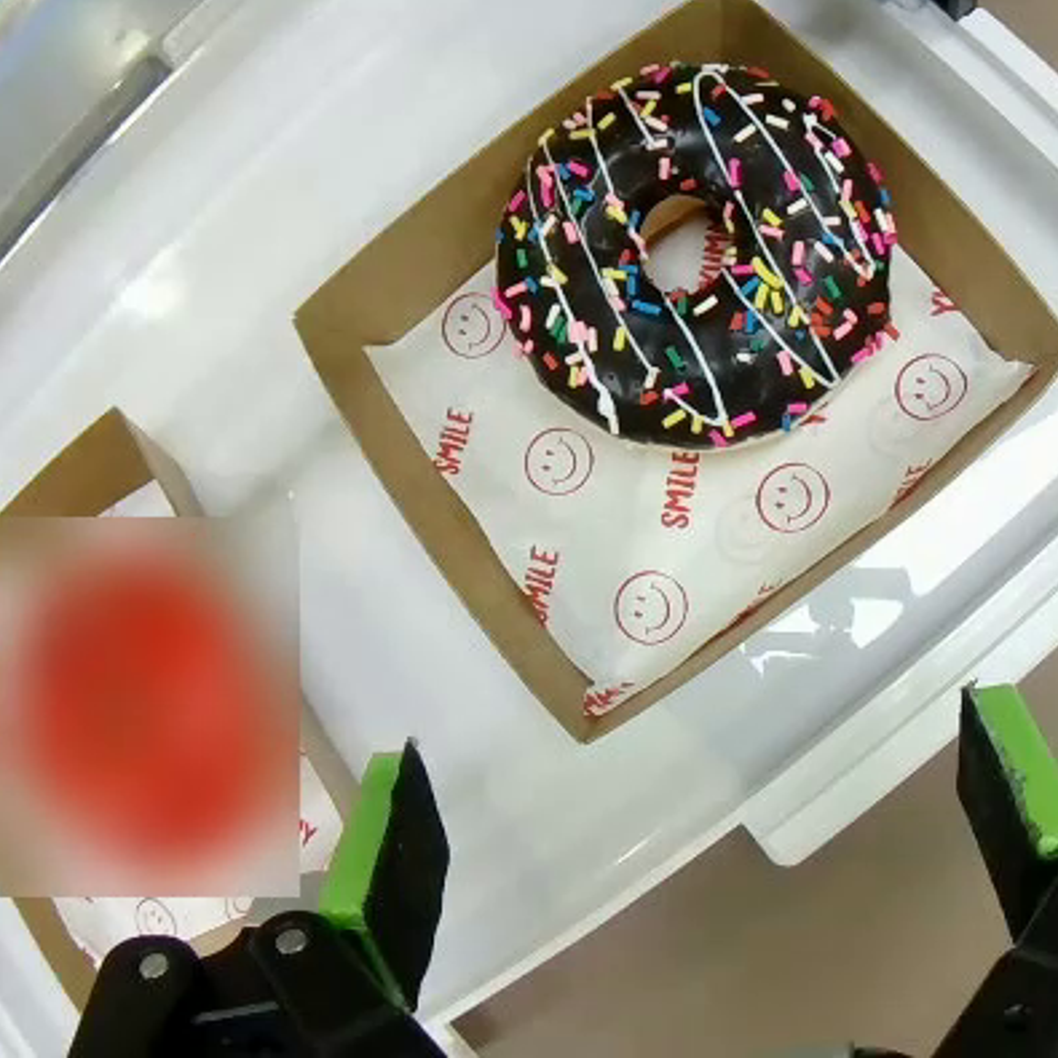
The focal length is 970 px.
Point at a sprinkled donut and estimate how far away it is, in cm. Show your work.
Location: (719, 362)
Edges: (539, 376), (850, 143)
Apparent size = √((850 − 539)² + (376 − 143)²) = 389 px
Real size ≈ 9.0 cm
Depth = focal length × real size ÷ apparent size = 970 × 9.0 ÷ 389 = 22.4 cm
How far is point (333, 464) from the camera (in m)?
0.260
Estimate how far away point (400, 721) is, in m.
0.246
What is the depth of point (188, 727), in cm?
22.4
